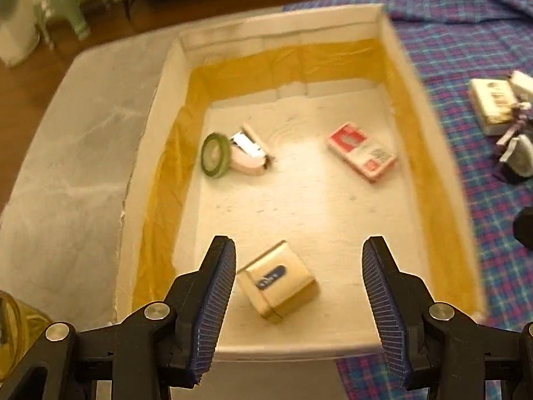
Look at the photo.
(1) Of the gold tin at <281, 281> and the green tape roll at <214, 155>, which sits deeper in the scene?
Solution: the green tape roll
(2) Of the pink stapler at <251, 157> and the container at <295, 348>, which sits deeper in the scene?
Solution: the pink stapler
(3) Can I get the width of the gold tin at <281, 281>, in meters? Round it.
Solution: 0.05 meters
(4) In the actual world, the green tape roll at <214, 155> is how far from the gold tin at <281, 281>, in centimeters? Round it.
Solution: 16 centimeters
